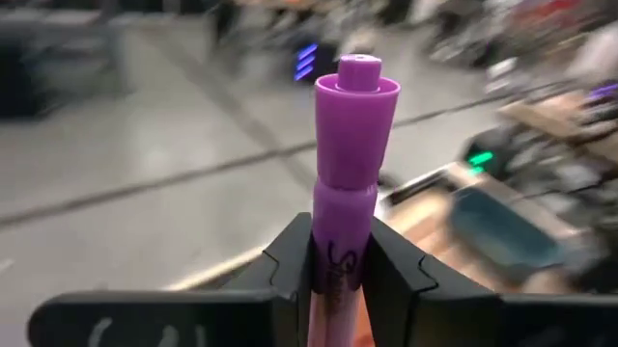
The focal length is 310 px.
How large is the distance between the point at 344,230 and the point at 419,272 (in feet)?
0.07

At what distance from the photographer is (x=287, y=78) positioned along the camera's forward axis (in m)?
3.83

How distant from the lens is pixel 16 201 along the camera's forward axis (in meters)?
1.59

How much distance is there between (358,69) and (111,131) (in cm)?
266.0

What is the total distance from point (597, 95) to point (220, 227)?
2055 mm

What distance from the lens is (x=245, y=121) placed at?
8.976 feet

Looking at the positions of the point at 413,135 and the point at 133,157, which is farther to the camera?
the point at 413,135

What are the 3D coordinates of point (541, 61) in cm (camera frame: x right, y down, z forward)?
(292.5, -148.2, 393.7)

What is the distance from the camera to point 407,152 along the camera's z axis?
2761mm

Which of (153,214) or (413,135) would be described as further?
(413,135)

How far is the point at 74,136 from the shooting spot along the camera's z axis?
214.1cm

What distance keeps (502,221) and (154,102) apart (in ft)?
9.27

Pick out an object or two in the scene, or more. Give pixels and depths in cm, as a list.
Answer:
- purple marker (350, 164): 7.6 cm

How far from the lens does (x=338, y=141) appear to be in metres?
0.07

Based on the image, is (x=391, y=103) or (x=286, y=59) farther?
(x=286, y=59)

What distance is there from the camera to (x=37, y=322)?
1.40 inches

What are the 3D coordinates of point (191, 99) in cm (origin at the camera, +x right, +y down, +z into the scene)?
(-110.9, -72.0, 288.7)

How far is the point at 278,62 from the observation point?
4.15 m
